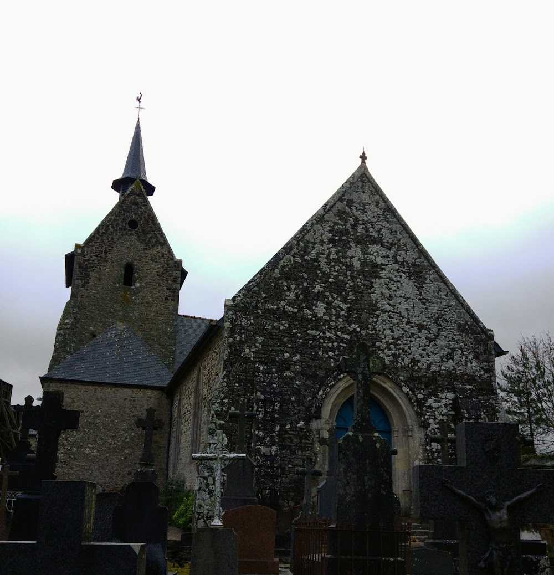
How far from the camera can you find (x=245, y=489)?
10.5 meters

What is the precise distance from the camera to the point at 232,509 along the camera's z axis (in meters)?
9.34

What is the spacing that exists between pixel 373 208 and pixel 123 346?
11.6 meters

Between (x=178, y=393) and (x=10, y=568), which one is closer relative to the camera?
(x=10, y=568)

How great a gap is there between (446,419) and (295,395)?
3.38 meters

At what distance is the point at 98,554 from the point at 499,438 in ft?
12.6

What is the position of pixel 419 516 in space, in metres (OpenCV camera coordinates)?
(1.27, 2.05, 5.52)

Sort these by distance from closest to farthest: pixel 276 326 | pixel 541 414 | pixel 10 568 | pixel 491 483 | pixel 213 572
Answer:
pixel 10 568 → pixel 491 483 → pixel 213 572 → pixel 276 326 → pixel 541 414

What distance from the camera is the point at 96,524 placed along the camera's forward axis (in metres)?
9.84

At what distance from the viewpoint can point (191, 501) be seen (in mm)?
13859

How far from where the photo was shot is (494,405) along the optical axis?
45.0 feet

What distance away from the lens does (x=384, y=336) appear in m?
13.8

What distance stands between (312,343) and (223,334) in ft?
6.34

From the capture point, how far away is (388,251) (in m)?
14.7

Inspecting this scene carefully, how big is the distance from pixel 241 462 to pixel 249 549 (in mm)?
1976

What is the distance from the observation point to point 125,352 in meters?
22.1

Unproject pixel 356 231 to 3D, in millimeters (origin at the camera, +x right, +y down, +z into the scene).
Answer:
(1886, -1321, 14641)

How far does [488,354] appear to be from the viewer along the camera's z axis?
1429 cm

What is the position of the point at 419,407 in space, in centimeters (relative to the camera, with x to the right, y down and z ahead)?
(307, 261, 1335)

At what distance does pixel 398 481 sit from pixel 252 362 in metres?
3.97

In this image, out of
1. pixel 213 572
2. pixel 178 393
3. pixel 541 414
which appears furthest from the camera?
pixel 541 414

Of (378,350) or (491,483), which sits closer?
(491,483)

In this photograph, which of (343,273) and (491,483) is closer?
(491,483)
